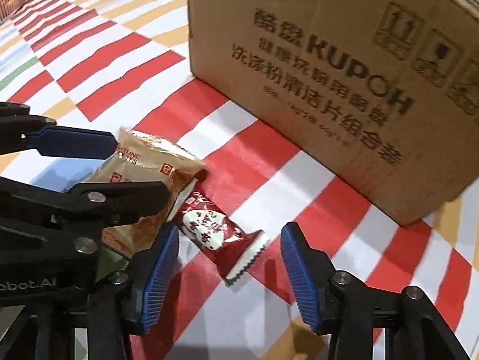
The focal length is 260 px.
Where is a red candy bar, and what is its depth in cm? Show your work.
Pixel: (203, 222)
Endpoints: (184, 201), (251, 262)
Apparent span = √((251 − 184)² + (262 − 201)²) = 91 px
Real span ≈ 5.3 cm
Depth = focal length × real span ÷ apparent span = 260 × 5.3 ÷ 91 = 15.1 cm
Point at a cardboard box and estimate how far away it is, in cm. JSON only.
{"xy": [373, 63], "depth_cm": 10.8}
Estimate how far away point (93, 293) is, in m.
0.07
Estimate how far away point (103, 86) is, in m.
0.23
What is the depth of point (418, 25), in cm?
7.8
